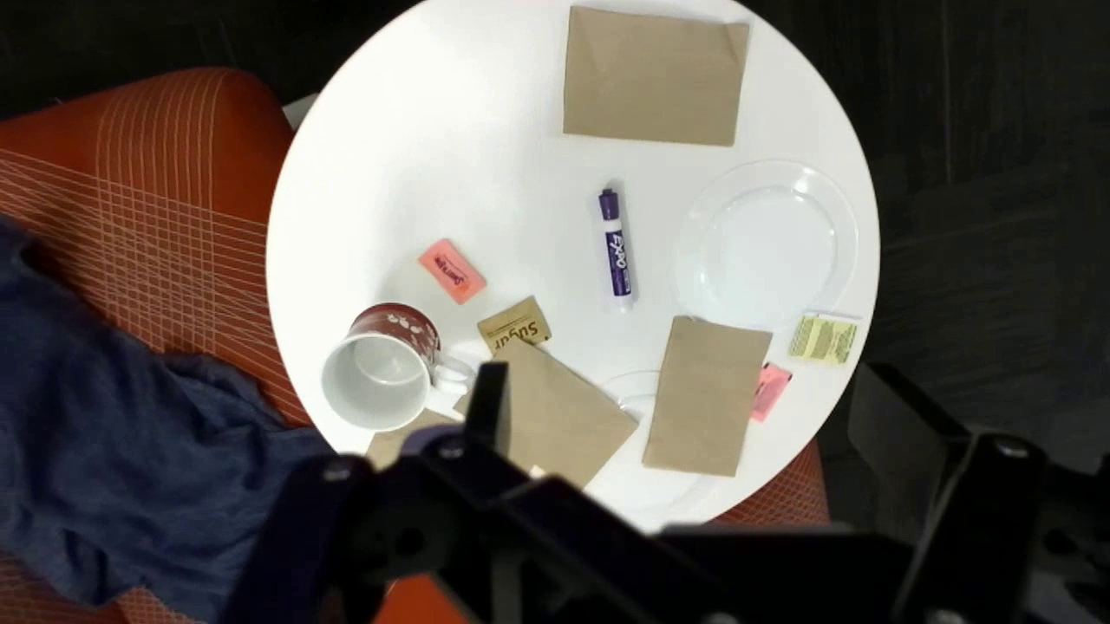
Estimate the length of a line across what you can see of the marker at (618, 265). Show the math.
Actual span ≈ 12.2 cm
Endpoints: (607, 189), (625, 309)
Span in pixels = sqrt((625 - 607)^2 + (309 - 189)^2) = 121 px
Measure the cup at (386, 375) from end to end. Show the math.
Actual span ≈ 12.8 cm
Endpoints: (340, 416), (437, 332)
Span in pixels = sqrt((437 - 340)^2 + (416 - 332)^2) = 128 px
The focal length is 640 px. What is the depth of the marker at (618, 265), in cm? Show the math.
Depth = focal length * actual span / span in pixels = 640 * 12.2 / 121 = 64.5 cm
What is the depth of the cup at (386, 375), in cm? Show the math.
Depth = focal length * actual span / span in pixels = 640 * 12.8 / 128 = 64.0 cm
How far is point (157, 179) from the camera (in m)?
0.823
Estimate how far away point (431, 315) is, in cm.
63.0
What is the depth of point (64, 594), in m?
0.909
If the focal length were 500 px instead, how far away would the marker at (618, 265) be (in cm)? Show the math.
Depth = focal length * actual span / span in pixels = 500 * 12.2 / 121 = 50.4 cm
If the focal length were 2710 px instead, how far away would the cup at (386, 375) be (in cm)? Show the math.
Depth = focal length * actual span / span in pixels = 2710 * 12.8 / 128 = 271.0 cm
